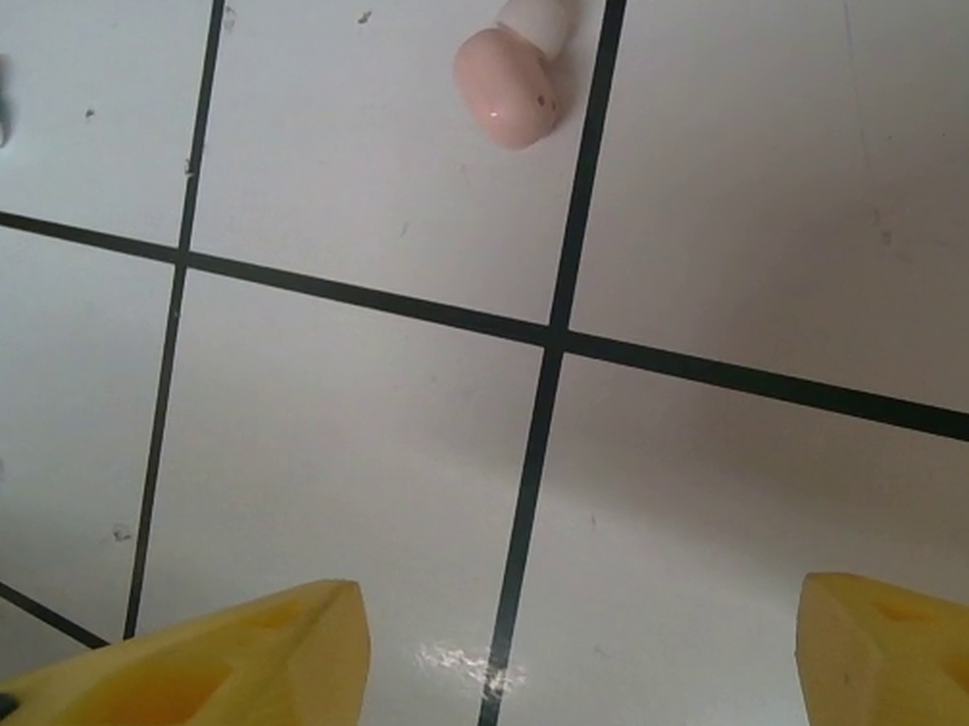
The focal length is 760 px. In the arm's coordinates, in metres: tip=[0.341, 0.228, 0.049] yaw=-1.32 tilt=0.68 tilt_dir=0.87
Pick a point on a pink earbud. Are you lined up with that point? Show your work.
Pink earbud: pixel (510, 77)
Going straight down, the gripper lands at: (674, 554)
Offset right in the picture: about -0.022 m
Offset up in the picture: about 0.081 m
Picture right, in the arm's axes = (cos(yaw), sin(yaw)) = (cos(-1.32), sin(-1.32)) = (0.248, -0.969)
Picture up, in the arm's axes = (-sin(yaw), cos(yaw)) = (0.969, 0.248)
Move = offset right * picture right + offset up * picture up = -0.022 * (0.248, -0.969) + 0.081 * (0.969, 0.248) = (0.073, 0.041) m
New position = tip + move = (0.341, 0.228) + (0.073, 0.041) = (0.414, 0.269) m
Length of the move = sqrt(0.073^2 + 0.041^2) = 0.084 m
Lined up (within 0.02 m)? 0.084 >= 0.02, so no
